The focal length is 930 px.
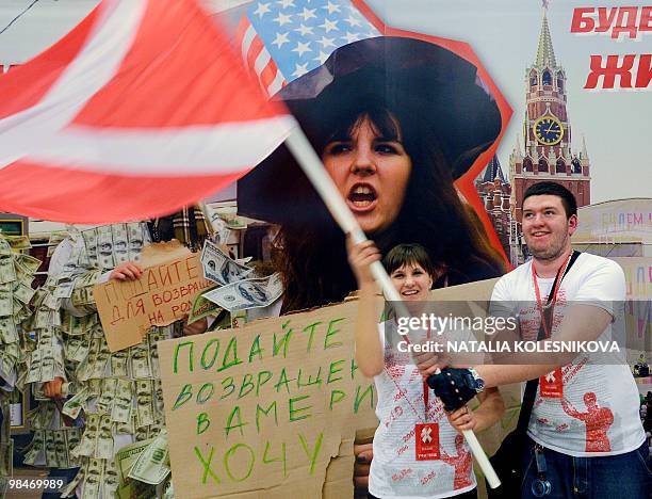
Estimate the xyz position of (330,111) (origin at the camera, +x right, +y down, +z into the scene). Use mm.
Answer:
(17, -493, 3320)

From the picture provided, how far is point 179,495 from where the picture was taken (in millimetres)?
3420

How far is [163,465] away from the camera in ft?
11.5

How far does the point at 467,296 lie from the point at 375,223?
42 centimetres

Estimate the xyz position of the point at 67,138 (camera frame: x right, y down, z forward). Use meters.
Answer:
(-0.74, -0.32, 2.68)

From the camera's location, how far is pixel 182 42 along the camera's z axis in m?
2.78

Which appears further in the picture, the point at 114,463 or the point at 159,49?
the point at 114,463

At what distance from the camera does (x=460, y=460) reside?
10.2 feet

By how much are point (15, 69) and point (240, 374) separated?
1.32 metres

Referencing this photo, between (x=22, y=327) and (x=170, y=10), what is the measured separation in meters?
1.45

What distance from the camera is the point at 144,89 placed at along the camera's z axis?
2.73 m

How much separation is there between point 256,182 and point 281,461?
3.34 ft

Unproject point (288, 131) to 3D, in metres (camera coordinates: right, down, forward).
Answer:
(-0.11, -0.35, 2.74)

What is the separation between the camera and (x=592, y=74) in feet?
10.5

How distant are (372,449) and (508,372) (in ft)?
1.90

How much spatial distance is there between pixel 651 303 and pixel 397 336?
895mm

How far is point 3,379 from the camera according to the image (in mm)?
3535

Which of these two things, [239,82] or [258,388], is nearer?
[239,82]

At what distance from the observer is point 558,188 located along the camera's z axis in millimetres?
3252

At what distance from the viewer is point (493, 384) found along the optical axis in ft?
10.4
